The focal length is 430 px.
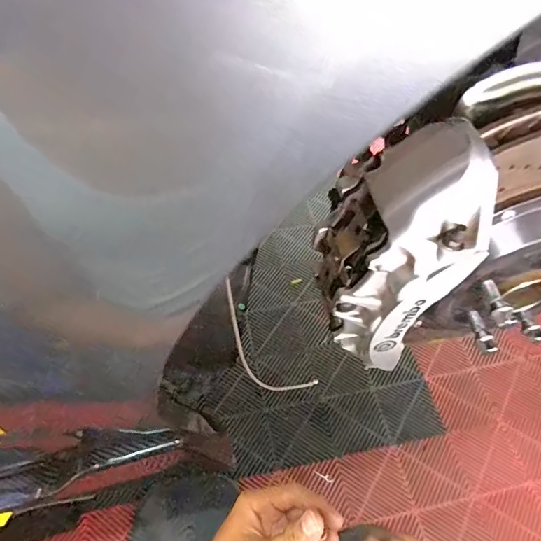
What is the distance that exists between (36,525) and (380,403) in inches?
42.24

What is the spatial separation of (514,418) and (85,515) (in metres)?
1.372

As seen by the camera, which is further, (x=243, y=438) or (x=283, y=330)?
(x=283, y=330)

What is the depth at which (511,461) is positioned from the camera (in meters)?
1.366

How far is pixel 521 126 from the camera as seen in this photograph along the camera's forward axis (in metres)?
0.347

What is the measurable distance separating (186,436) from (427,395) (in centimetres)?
82.8

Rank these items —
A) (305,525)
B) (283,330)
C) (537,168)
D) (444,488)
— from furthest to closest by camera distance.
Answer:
(283,330) > (444,488) > (537,168) > (305,525)

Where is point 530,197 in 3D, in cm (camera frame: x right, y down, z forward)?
(22.8, -6.4, 38.2)

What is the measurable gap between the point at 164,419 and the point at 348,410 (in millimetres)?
614

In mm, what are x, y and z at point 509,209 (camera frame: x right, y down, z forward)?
(211, -53, 383)

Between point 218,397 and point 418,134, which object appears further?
point 218,397

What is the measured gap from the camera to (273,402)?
1.452m

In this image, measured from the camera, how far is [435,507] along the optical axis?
1.290 meters

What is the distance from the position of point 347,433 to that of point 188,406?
1.752 ft

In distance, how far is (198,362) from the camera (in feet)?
4.834

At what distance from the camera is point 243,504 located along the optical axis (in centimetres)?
33.4

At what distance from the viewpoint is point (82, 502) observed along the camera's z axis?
3.984 ft

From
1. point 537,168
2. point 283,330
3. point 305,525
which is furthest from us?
point 283,330

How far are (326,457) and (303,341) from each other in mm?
398

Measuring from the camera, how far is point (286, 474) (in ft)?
4.449

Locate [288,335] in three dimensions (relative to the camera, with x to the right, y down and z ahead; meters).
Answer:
(0.067, 0.243, 1.590)

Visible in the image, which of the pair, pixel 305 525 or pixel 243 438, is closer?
pixel 305 525

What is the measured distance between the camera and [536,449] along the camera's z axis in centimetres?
137.4
